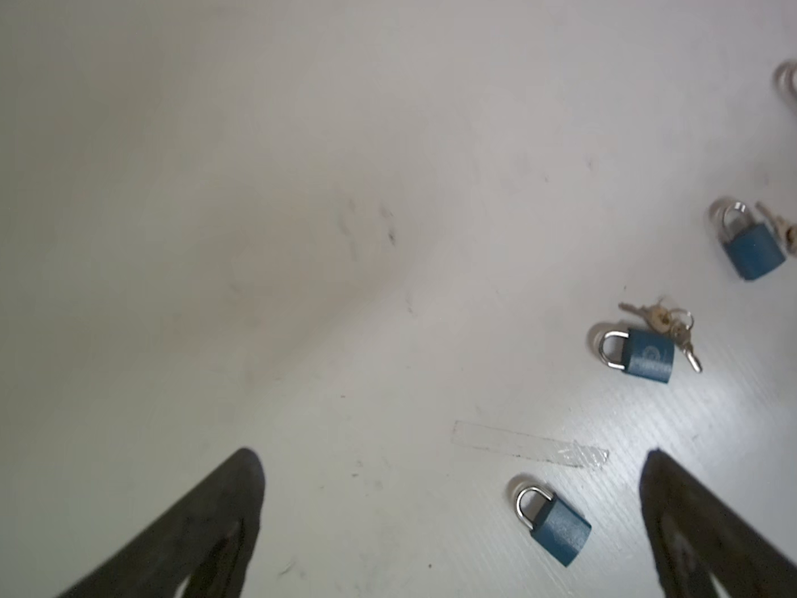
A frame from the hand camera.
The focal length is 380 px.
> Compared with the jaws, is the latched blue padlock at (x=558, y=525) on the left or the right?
Right.
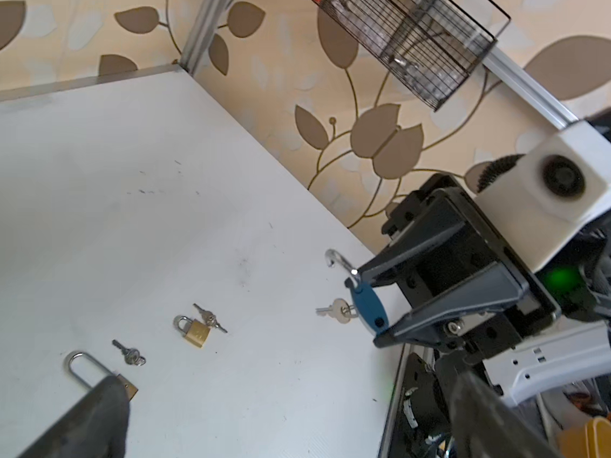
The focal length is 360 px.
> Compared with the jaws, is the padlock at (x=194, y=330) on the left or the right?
Left.
